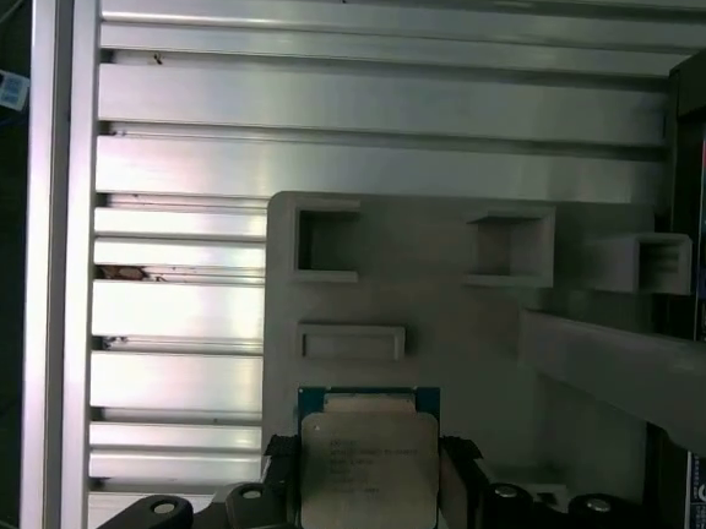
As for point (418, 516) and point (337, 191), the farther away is point (337, 191).
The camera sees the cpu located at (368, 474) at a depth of 143mm.
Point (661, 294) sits 269mm from the camera.
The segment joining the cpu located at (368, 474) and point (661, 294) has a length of 212mm.
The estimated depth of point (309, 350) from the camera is 253mm.
